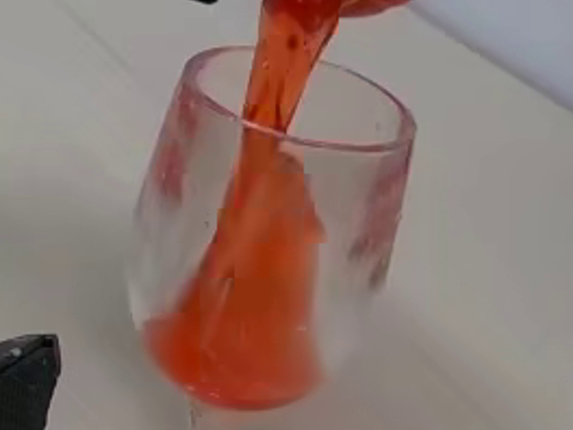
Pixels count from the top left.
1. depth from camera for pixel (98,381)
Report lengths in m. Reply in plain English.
Looking through the camera, pixel (98,381) is about 0.353 m away.
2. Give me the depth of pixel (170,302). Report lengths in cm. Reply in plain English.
Measured from the camera, pixel (170,302) is 22.4 cm away.
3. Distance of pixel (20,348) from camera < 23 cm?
Yep
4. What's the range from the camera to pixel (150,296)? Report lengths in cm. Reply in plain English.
The distance from the camera to pixel (150,296) is 22.9 cm.
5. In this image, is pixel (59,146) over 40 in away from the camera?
Nope
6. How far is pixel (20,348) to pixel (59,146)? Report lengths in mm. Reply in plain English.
As the crow flies, pixel (20,348) to pixel (59,146) is 425 mm.
